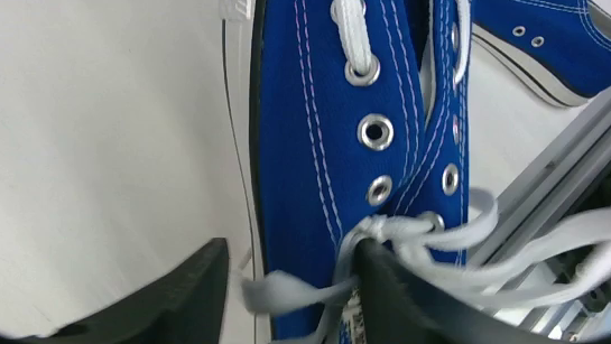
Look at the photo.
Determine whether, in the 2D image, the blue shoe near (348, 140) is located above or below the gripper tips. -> Above.
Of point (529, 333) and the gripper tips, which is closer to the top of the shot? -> The gripper tips.
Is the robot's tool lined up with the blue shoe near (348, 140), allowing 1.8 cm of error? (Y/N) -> N.
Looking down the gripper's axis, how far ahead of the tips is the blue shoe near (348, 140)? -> ~0.012 m.
